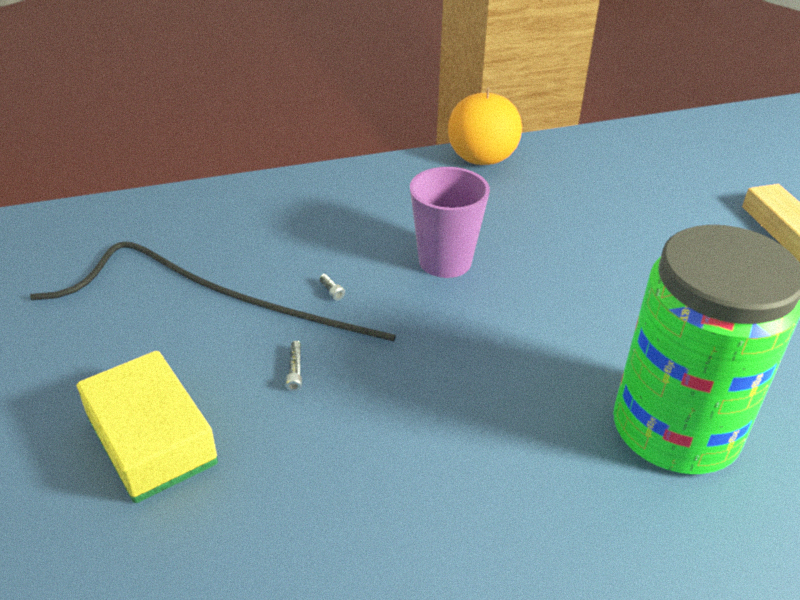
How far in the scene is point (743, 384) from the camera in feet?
1.61

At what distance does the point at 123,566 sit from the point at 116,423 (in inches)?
3.61

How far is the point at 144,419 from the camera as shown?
21.11 inches

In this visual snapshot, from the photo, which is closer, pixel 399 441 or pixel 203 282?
pixel 399 441

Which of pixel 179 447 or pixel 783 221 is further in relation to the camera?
pixel 783 221

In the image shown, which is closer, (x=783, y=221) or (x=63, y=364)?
(x=63, y=364)

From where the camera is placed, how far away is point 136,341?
0.65 meters

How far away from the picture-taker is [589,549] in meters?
0.51

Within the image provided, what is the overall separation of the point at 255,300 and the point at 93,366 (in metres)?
0.14

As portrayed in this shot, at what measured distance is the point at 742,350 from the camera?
472mm

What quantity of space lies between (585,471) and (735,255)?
0.570ft

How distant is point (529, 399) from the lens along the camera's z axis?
60.4cm

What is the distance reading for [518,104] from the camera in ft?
6.77

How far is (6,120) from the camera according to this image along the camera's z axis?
2.88m

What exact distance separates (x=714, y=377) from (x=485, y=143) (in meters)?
0.40

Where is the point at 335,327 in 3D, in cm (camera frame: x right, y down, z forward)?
(-5.2, 2.2, 66.0)

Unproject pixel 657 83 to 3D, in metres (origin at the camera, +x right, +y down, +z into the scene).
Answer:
(1.003, -0.843, 3.174)
